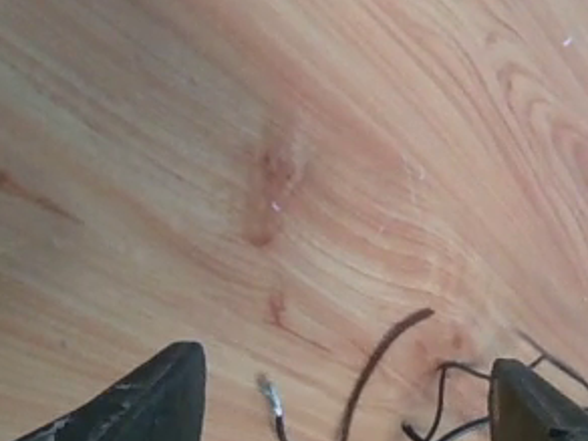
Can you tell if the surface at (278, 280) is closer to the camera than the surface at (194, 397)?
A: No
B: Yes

A

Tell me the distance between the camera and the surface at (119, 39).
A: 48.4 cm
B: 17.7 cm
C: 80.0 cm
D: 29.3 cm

B

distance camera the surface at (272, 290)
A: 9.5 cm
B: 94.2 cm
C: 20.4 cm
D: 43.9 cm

C

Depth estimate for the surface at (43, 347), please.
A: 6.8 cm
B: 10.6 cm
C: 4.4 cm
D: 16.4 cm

D

